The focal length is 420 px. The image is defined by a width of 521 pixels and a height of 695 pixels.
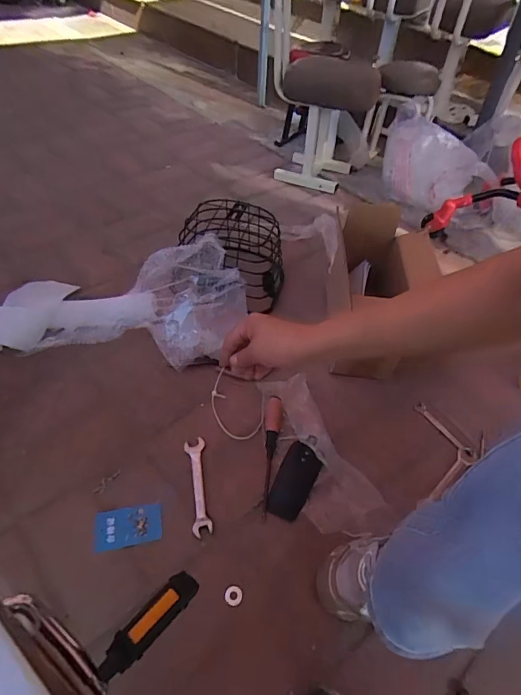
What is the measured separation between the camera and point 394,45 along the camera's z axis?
1401 mm

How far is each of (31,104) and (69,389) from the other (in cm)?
136.4

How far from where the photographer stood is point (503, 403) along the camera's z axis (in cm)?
72.5

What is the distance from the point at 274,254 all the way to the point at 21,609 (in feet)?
2.57

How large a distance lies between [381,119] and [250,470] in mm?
1184

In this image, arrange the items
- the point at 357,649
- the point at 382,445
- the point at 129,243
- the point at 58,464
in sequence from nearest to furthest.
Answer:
the point at 357,649, the point at 58,464, the point at 382,445, the point at 129,243

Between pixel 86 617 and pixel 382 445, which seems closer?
pixel 86 617

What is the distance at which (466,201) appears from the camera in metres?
1.01

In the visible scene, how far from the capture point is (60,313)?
801mm

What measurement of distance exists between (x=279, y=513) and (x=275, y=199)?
37.07 inches

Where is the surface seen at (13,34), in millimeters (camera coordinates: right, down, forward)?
(-1224, -1551, 2091)

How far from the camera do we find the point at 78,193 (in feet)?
3.75

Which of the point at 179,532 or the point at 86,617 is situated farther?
the point at 179,532

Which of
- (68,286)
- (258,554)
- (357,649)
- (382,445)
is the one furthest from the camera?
(68,286)

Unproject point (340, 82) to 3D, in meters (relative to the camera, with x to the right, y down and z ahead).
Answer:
(0.221, -0.737, 1.173)

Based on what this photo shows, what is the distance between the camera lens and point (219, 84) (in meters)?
1.91

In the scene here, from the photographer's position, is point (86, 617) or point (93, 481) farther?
point (93, 481)

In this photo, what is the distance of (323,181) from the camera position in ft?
4.06

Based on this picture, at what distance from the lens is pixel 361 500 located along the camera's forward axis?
610mm

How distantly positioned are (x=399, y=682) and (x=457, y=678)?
0.233ft

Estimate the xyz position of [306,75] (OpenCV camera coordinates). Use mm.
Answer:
(125, -749, 1161)

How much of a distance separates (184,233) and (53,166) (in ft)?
1.80

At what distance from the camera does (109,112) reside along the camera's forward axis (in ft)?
4.88
